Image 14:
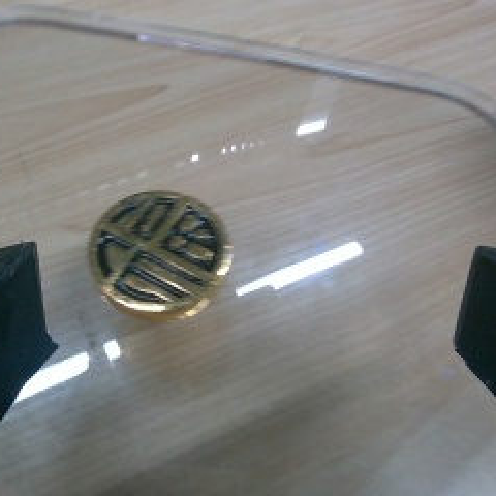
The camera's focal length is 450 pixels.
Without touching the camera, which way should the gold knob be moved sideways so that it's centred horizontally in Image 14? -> right
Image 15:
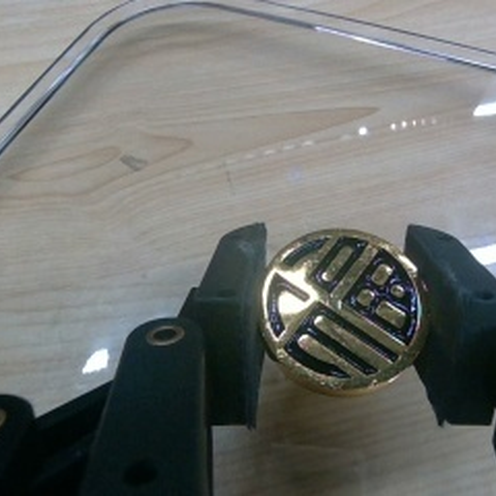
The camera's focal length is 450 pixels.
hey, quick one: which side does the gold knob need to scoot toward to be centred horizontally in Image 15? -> left
